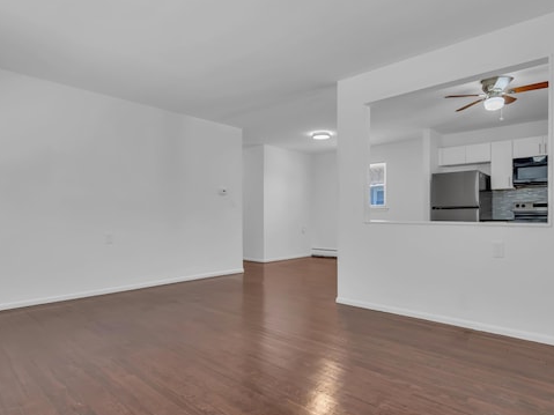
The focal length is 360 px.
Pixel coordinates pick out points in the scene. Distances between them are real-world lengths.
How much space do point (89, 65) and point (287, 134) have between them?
3762 millimetres

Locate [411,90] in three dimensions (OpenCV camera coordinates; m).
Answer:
(1.34, -1.16, 3.47)

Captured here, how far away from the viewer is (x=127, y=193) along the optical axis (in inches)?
201

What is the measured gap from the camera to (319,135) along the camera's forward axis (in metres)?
6.87

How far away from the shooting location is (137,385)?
7.21 ft

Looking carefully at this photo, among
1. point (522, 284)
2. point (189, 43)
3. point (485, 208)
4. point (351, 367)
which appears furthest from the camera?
point (485, 208)

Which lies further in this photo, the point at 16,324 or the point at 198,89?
the point at 198,89

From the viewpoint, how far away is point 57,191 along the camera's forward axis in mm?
4490

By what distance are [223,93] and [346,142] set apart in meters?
1.78

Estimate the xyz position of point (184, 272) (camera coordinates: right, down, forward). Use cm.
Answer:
(-142, 100, 571)

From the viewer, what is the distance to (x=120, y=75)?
4.21 m

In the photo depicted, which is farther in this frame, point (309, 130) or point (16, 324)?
point (309, 130)

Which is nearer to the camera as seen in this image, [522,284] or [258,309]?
[522,284]

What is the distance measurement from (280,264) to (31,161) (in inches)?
186

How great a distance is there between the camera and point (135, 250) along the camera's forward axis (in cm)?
517

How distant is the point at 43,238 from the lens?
436 centimetres

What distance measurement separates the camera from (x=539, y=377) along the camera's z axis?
2096mm

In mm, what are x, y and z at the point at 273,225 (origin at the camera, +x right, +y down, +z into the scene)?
(-54, 418, 8175)

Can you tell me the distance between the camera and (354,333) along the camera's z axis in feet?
9.87

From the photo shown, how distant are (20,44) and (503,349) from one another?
16.0 feet

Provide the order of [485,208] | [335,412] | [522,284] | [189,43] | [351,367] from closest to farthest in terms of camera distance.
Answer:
1. [335,412]
2. [351,367]
3. [522,284]
4. [189,43]
5. [485,208]

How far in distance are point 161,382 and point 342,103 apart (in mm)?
3265

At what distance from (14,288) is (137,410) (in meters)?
3.10
